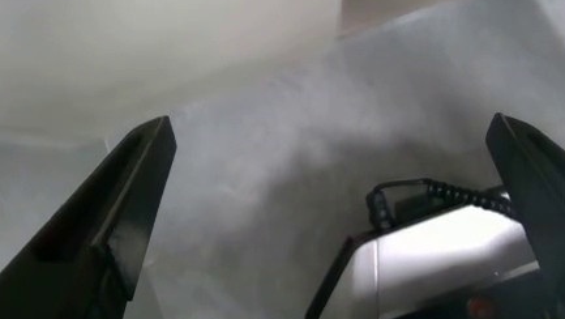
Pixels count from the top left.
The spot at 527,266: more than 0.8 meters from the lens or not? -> Nope.
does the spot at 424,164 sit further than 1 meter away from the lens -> Nope.
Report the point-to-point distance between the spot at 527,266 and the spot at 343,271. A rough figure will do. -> 0.22 meters.
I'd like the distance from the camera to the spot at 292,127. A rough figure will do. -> 0.75 meters.
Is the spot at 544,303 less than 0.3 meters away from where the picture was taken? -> Nope.
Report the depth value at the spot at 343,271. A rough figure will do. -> 0.51 meters.
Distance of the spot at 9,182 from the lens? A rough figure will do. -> 0.51 meters.
